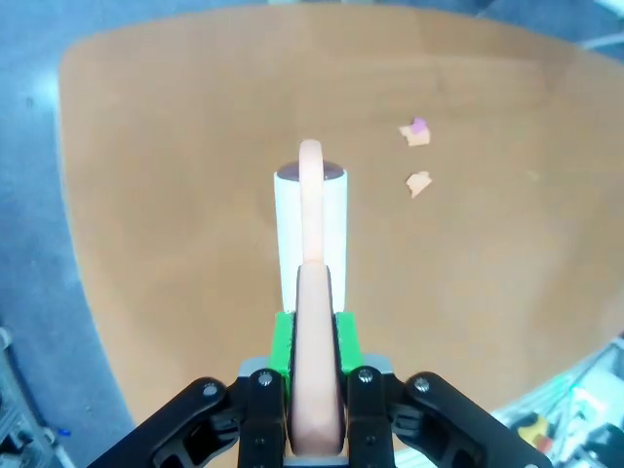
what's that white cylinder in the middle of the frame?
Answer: It looks like the head of a lint roller.
In the actual world, the point at [19, 242] is how far from the scraps at pixel [417, 136]? No need to be exact.
Answer: Approx. 1.30m
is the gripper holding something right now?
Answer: Yes, by its handle.
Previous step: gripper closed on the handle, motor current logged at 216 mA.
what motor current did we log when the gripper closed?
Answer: It was logged at 216 mA.
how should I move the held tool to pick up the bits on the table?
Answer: Keep a firm grip, roll with light pressure.
Is it the scraps at pixel [417, 136] or the roller at pixel [309, 219] that's closer to the camera?
Answer: The roller
